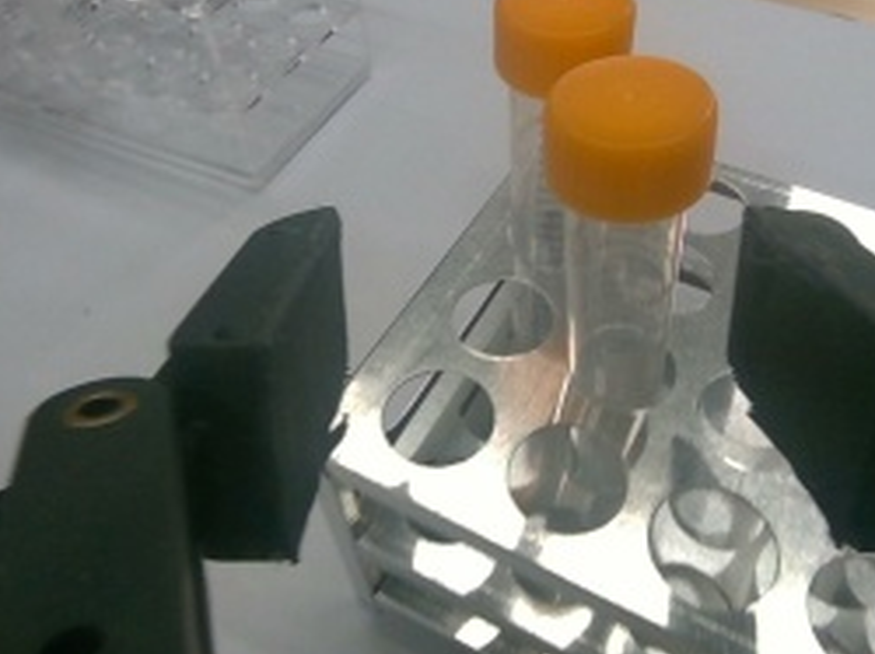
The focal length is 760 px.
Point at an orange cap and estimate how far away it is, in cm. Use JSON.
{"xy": [565, 5], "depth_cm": 10.9}
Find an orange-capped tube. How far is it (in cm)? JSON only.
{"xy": [631, 106], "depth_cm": 8.9}
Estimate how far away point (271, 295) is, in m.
0.08
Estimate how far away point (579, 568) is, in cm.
11.0
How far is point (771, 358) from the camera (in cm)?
9.1
